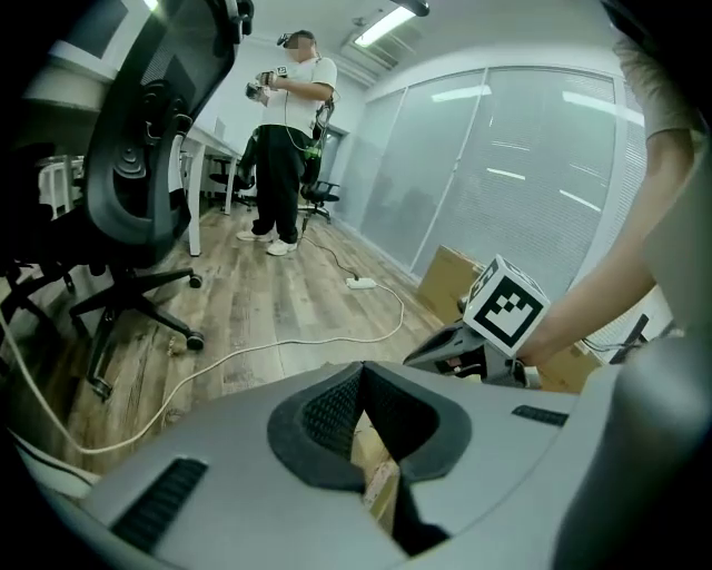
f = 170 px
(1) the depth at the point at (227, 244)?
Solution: Estimated at 1146 mm.
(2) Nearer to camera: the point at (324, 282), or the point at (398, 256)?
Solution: I'd say the point at (324, 282).
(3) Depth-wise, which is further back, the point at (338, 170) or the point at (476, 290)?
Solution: Looks like the point at (338, 170).
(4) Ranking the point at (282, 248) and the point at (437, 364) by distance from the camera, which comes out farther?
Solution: The more distant is the point at (282, 248).
